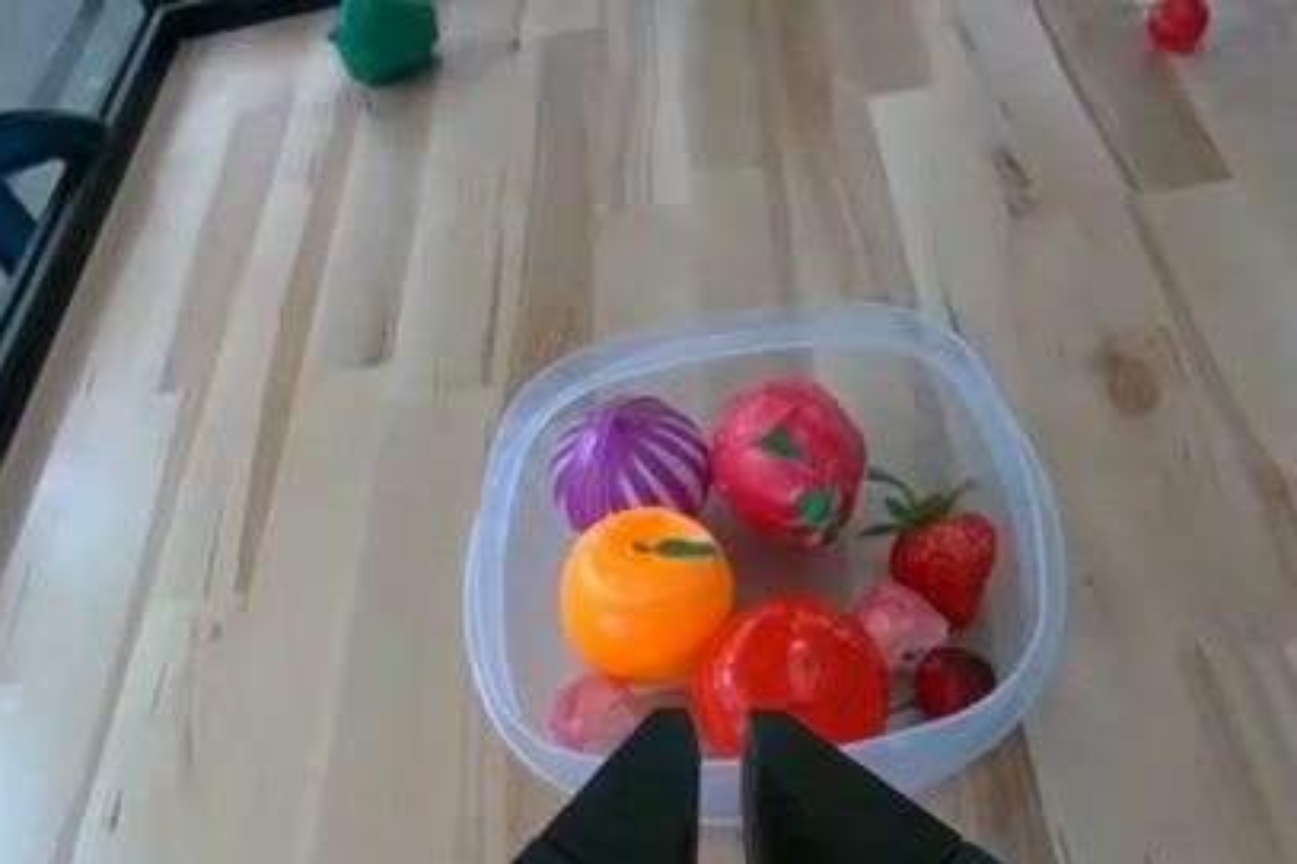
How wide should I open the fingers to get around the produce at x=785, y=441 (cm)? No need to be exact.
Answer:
around 5 cm
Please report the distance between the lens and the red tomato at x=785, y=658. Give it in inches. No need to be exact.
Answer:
around 11 in
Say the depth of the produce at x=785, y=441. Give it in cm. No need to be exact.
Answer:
around 30 cm
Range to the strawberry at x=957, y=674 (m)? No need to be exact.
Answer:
around 0.29 m
